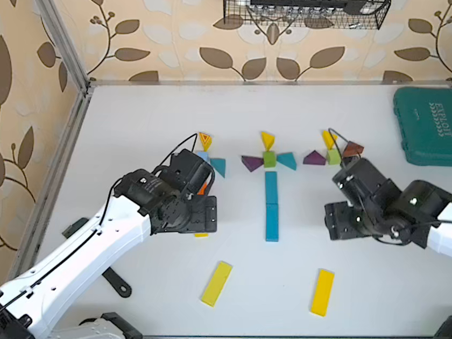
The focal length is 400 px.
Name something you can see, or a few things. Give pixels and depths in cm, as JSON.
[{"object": "purple triangular prism block", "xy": [252, 163], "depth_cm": 103.4}, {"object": "yellow-green rectangular block", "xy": [218, 281], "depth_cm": 85.8}, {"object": "green plastic tool case", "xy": [436, 127], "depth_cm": 105.7}]
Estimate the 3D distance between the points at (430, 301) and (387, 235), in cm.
35.8
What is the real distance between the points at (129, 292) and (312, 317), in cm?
38.7
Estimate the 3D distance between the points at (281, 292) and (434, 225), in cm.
43.6
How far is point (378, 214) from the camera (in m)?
0.606
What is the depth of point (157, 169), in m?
0.626
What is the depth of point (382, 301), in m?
0.834
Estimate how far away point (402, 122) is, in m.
1.091
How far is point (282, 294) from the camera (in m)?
0.845
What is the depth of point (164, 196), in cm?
54.5
